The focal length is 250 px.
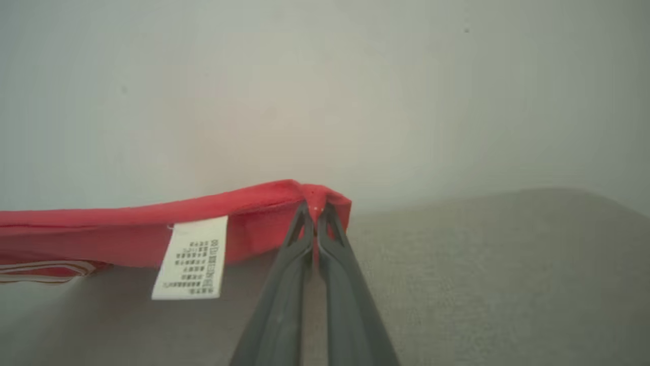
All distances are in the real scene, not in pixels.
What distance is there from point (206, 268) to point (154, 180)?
1.666 ft

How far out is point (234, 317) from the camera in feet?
0.778

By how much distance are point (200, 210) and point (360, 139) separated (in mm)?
361

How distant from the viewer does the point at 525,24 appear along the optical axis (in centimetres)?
34.4

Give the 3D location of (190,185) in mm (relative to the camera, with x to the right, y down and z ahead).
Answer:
(-273, -36, 500)

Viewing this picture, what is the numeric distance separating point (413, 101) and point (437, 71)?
54mm

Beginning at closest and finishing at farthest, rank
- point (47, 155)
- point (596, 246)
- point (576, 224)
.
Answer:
point (596, 246), point (576, 224), point (47, 155)

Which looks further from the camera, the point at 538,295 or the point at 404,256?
the point at 404,256

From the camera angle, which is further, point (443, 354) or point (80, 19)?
point (80, 19)

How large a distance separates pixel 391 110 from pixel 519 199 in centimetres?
22.8

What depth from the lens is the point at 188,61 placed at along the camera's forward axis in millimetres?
401

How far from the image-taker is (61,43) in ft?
1.308

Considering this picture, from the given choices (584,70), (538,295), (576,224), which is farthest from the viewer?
(584,70)

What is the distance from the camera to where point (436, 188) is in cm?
46.6

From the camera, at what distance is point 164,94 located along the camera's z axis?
42.6cm

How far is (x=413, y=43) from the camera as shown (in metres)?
0.368

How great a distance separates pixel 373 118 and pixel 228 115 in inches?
9.94

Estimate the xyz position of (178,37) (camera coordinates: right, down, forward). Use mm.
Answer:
(-235, -264, 386)

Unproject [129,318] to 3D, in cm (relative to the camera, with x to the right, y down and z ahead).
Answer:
(-21.8, 12.8, 26.8)

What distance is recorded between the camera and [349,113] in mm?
420

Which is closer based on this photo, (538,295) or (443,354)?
(443,354)

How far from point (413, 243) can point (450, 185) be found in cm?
23.6

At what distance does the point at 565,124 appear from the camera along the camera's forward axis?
15.63 inches
